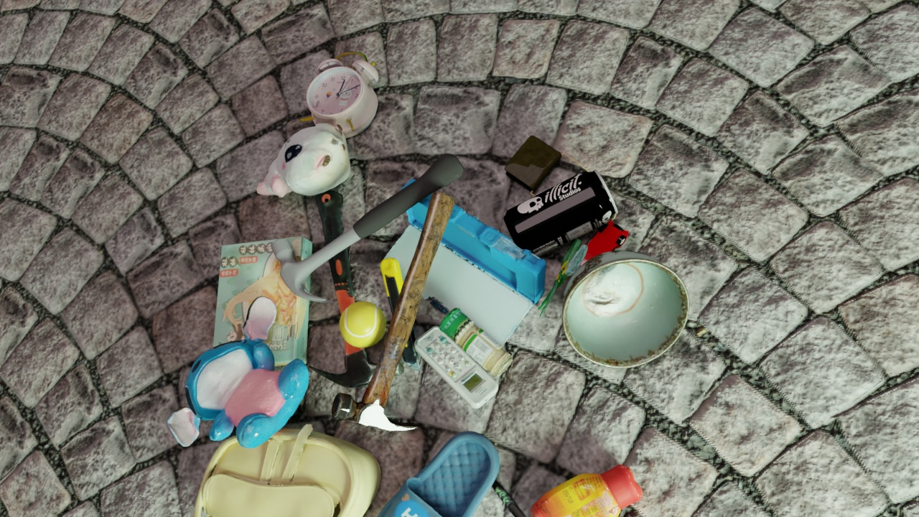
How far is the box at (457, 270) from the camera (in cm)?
94.9
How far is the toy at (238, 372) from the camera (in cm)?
90.0
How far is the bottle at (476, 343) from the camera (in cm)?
91.8
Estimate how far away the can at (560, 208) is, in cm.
93.6
